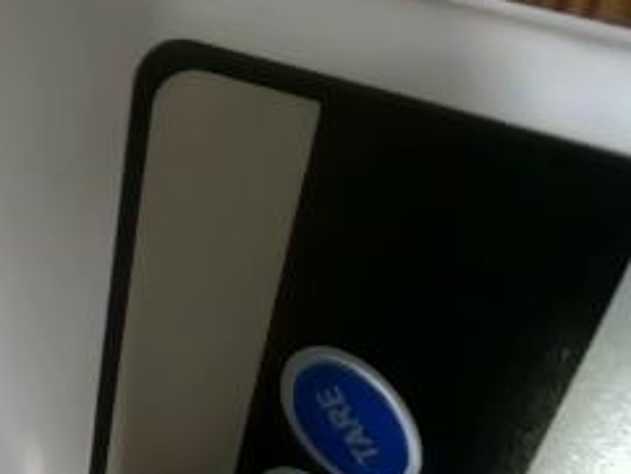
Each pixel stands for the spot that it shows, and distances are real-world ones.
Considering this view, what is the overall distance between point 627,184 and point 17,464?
2.78 inches

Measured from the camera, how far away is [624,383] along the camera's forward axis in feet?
0.224

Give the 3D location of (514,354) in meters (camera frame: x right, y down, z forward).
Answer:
(0.015, 0.009, 0.070)

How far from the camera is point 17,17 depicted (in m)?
0.075

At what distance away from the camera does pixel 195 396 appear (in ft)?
0.268

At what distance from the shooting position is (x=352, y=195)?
6.9 cm

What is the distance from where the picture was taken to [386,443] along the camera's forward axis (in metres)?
0.077

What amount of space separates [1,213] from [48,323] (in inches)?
0.49

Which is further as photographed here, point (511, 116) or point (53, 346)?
point (53, 346)

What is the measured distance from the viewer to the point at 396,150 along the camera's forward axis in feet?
0.219

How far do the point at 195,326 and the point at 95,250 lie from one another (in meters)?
0.012

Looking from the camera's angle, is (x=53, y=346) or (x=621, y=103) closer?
(x=621, y=103)

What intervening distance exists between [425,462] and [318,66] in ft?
0.116

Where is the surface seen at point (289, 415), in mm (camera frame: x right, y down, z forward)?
(-3, 17, 79)

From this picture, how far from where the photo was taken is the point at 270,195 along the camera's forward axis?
71 mm

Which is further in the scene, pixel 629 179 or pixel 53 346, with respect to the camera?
pixel 53 346

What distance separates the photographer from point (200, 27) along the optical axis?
0.069 meters

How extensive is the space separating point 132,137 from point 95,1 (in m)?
0.012

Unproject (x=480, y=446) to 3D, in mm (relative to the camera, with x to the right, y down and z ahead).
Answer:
(14, 18, 74)

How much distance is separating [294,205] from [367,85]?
0.038 ft

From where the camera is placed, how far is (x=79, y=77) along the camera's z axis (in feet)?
0.244
